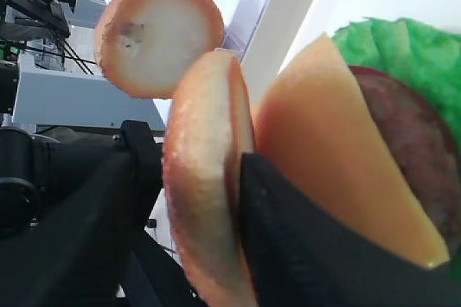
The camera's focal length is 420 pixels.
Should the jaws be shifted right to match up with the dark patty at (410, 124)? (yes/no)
yes
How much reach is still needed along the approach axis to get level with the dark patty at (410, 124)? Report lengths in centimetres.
2.2
